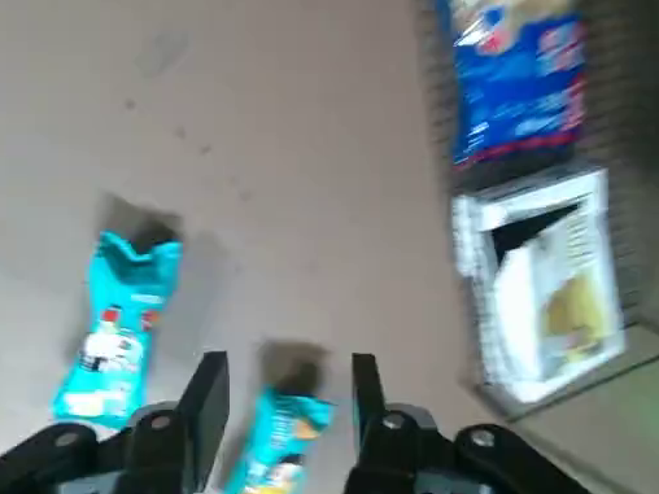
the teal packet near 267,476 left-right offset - left: 29 mm
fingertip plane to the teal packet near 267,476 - 182 mm
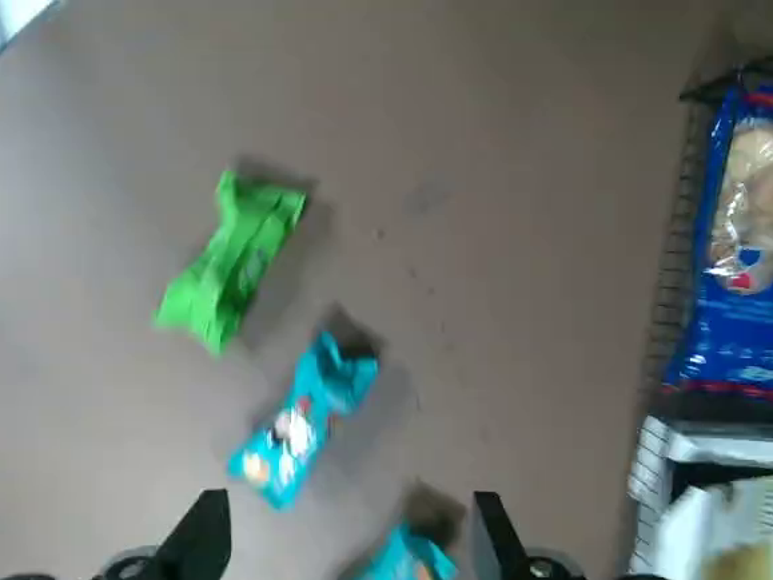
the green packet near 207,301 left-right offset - left: 112 mm
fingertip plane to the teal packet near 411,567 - 206 mm
